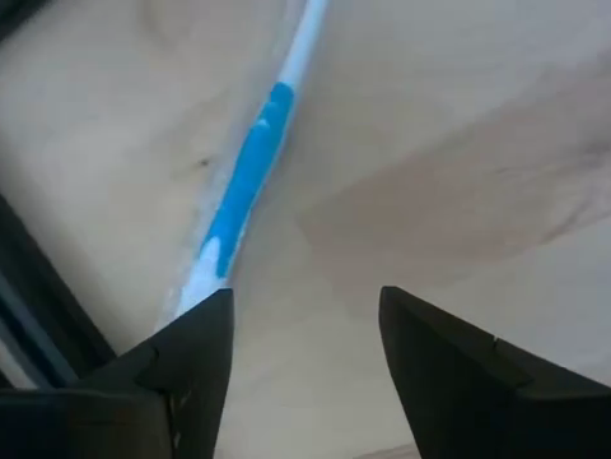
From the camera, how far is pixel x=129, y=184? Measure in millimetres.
140 millimetres
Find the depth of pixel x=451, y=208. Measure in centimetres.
13.3 centimetres
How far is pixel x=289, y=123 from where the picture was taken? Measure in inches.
5.1 inches
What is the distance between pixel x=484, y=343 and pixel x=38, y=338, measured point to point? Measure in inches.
5.7 inches
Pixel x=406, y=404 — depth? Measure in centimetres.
9.1 centimetres
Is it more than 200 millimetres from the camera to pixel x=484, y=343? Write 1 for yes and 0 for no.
0
